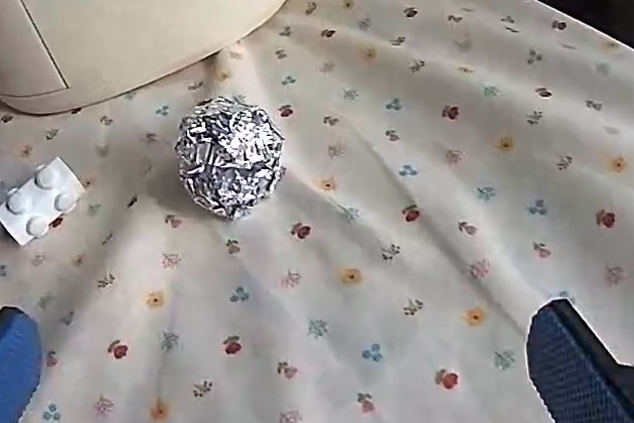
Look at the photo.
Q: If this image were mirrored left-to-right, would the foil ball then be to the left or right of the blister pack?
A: left
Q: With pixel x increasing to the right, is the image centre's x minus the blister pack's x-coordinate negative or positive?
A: positive
